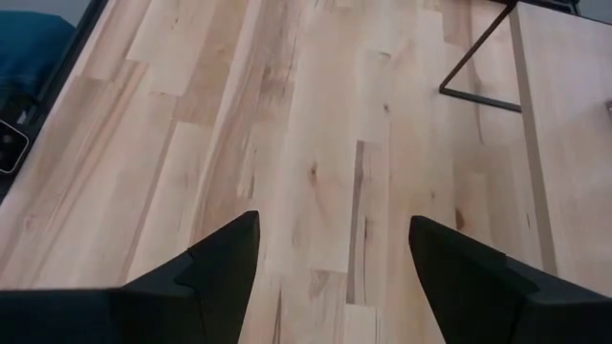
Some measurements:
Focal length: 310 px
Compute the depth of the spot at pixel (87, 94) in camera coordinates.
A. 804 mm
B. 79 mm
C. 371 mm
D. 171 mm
C.
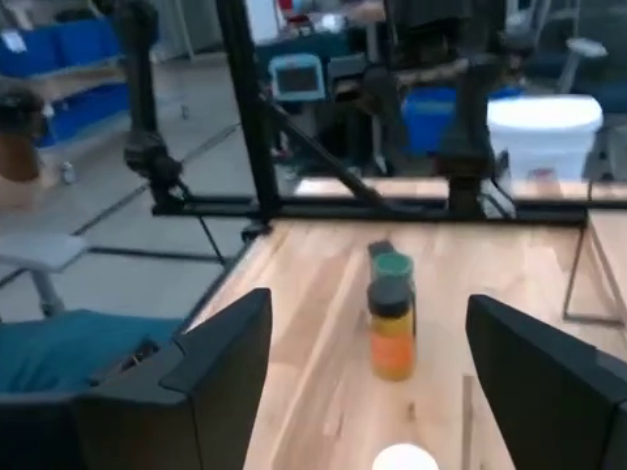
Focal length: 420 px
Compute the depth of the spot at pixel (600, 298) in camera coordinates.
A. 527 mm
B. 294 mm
A.
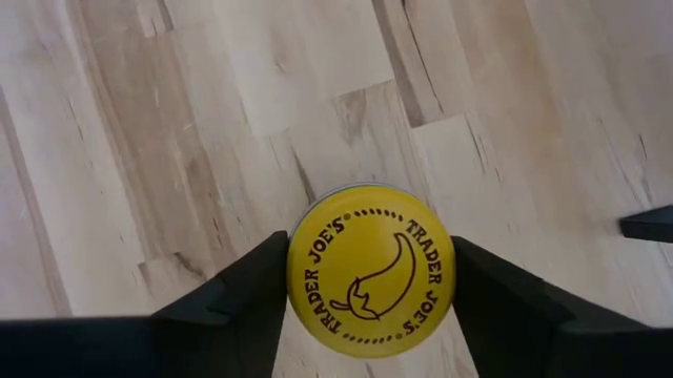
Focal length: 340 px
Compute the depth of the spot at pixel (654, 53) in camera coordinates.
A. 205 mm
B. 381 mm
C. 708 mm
A.
